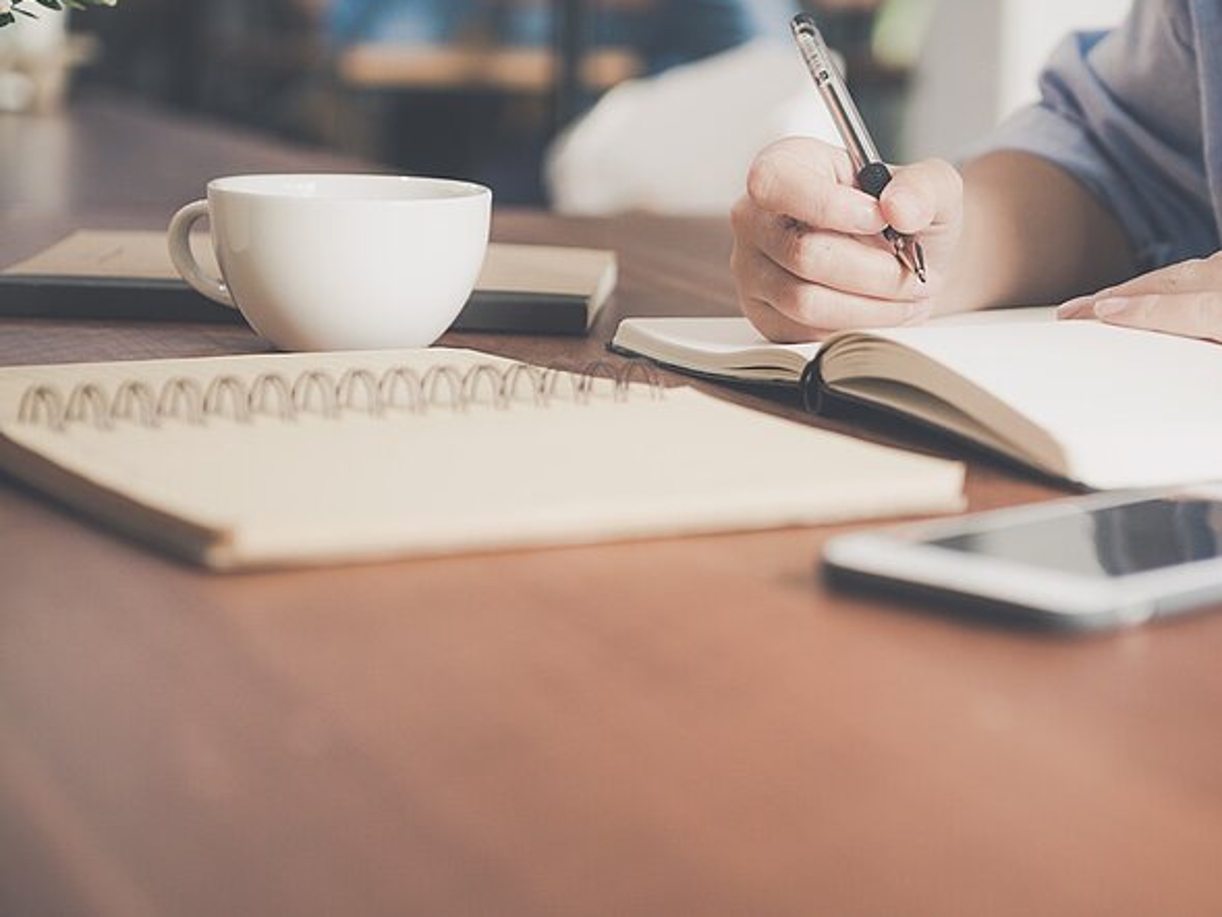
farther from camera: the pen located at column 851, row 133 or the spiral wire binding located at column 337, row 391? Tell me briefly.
The pen, I'd say.
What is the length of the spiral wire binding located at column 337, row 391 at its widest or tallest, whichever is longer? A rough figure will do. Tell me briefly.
Somewhere around 18cm.
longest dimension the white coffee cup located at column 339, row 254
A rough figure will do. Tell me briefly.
About 10cm.
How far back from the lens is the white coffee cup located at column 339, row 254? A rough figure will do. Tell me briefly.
Approximately 87cm.
